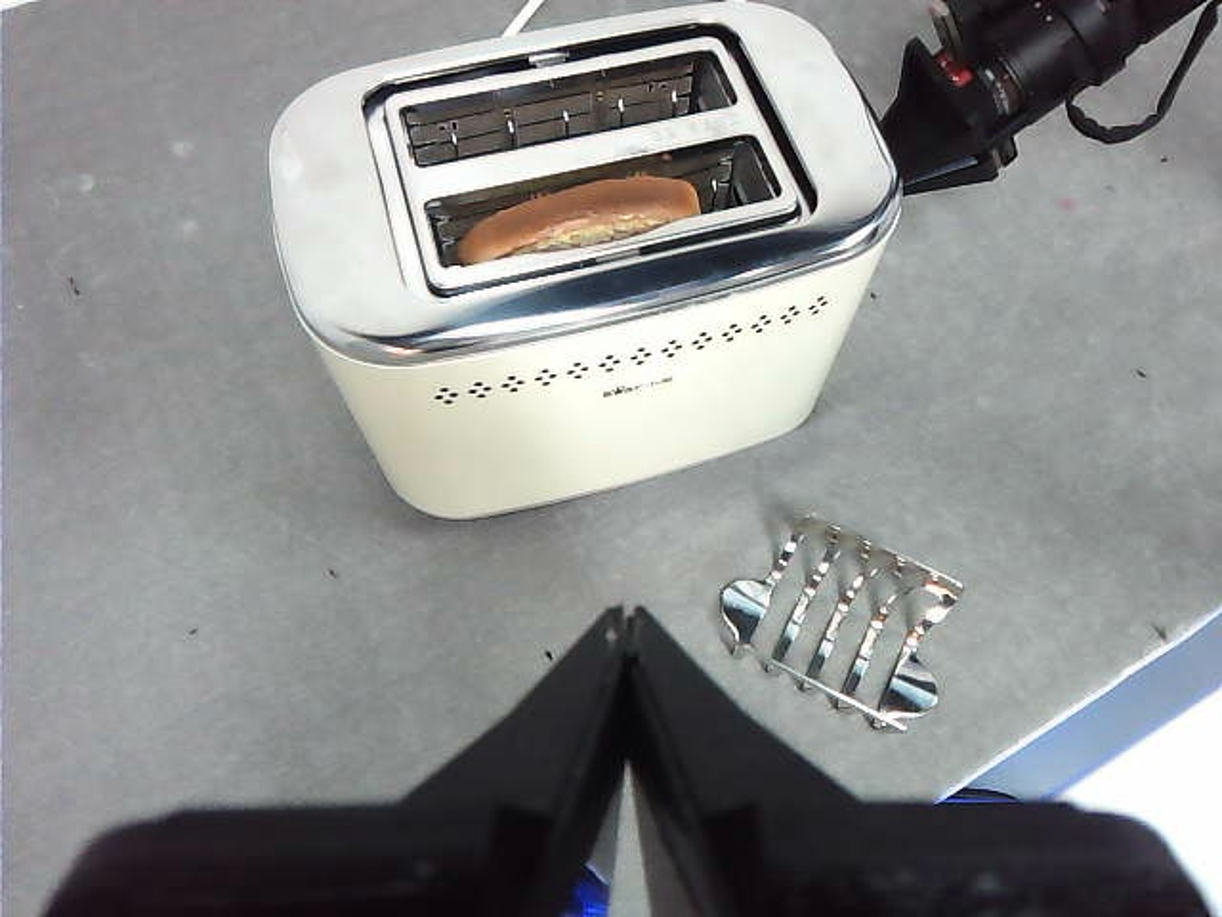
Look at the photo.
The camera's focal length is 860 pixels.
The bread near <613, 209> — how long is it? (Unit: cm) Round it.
9cm.

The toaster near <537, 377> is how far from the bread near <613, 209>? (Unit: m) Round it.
0.07m.

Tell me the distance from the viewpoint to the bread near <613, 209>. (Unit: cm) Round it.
33cm.

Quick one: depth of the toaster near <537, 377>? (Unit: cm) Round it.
34cm.

